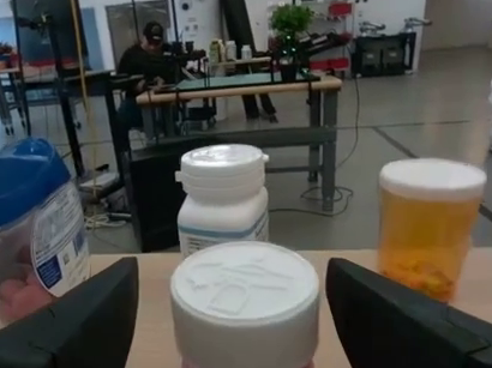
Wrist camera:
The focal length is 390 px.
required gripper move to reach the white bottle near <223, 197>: 1 mm left, 2 mm up, 70 mm forward
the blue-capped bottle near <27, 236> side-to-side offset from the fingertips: 92 mm left
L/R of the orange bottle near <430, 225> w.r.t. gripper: right
